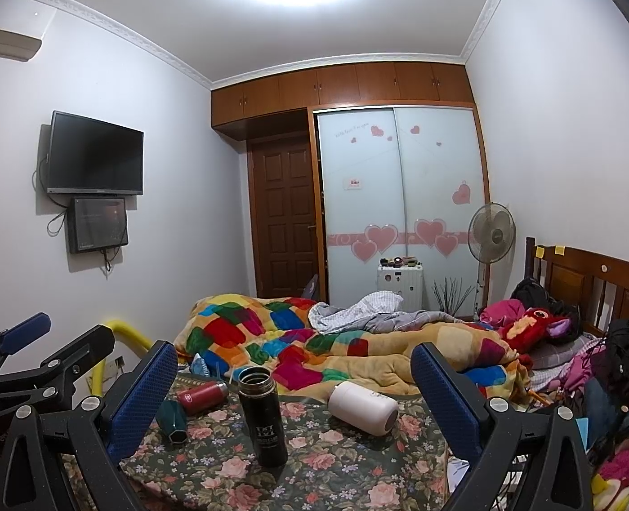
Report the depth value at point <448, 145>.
213.7 cm
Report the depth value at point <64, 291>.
99.1 cm
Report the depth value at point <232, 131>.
275.3 cm
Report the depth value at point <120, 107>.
131.1 cm
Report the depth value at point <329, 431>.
50.2 cm
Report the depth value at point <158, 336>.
172.0 cm
